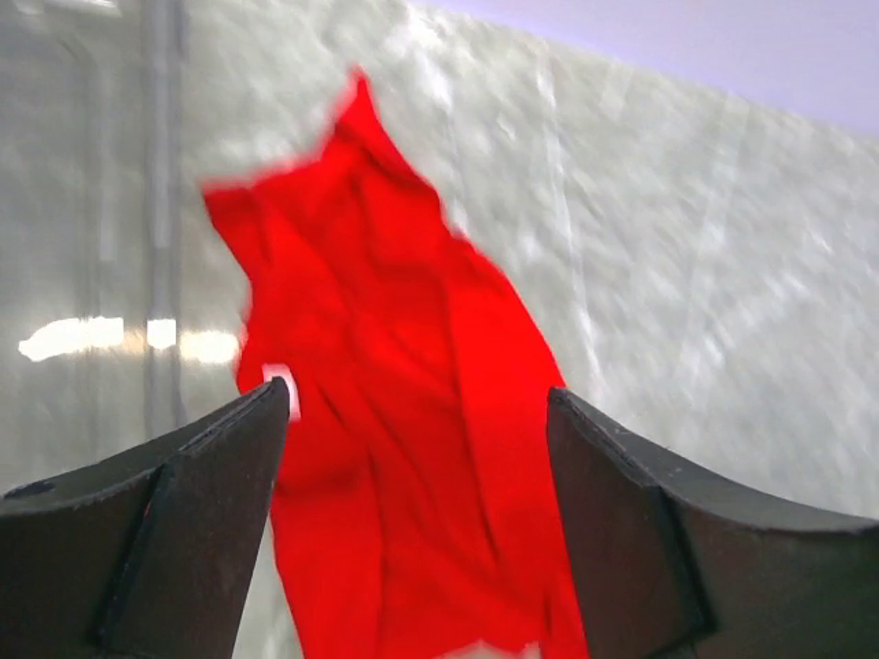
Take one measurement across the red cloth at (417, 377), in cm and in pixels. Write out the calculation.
Actual span ≈ 20.2 cm
Edges: (299, 403), (548, 349)
Apparent span = √((548 − 299)² + (403 − 349)²) = 255 px
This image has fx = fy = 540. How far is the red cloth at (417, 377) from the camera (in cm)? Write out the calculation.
Distance = focal length × actual span / apparent span = 540 × 20.2 / 255 = 42.8 cm
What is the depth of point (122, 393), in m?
0.34
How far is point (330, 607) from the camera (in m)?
0.37
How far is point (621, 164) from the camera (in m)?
0.50
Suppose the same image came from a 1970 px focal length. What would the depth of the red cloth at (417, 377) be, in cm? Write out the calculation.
Distance = focal length × actual span / apparent span = 1970 × 20.2 / 255 = 156.1 cm
